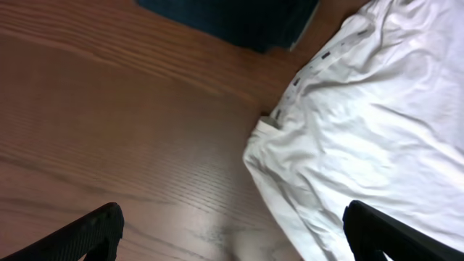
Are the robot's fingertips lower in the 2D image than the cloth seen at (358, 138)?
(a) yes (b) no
a
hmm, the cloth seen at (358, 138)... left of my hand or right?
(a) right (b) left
a
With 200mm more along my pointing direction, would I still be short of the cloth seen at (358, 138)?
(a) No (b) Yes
b
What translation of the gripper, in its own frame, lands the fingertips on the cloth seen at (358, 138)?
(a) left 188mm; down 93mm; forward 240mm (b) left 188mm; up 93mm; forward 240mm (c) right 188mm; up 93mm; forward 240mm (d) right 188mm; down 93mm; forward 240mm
d
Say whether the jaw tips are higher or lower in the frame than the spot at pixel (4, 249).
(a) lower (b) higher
b
